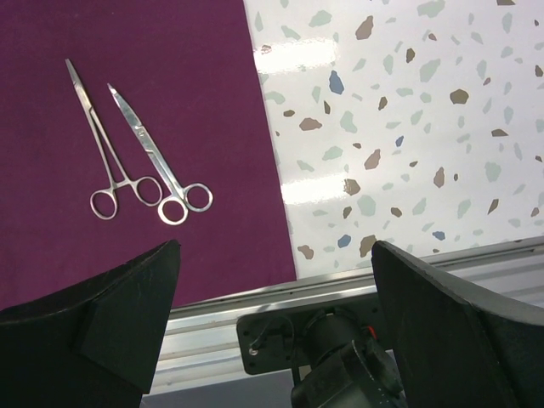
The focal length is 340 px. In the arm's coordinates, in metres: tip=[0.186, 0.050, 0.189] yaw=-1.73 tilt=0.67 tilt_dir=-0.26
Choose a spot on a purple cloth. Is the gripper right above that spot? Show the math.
Purple cloth: at (176, 57)
Where the gripper would land: (262, 189)
Gap right in the picture ≈ -0.075 m
Gap up in the picture ≈ 0.118 m
Picture right, in the arm's axes = (cos(yaw), sin(yaw)) = (cos(-1.73), sin(-1.73)) = (-0.159, -0.987)
Picture up, in the arm's axes = (-sin(yaw), cos(yaw)) = (0.987, -0.159)
Move = gap right × picture right + gap up × picture up = -0.075 × (-0.159, -0.987) + 0.118 × (0.987, -0.159) = (0.128, 0.055) m
Target = tip + move = (0.186, 0.050) + (0.128, 0.055) = (0.314, 0.105) m
Length of the move = √(0.128² + 0.055²) = 0.139 m
Lined up (within 0.02 m)? 0.139 ≥ 0.02, so no
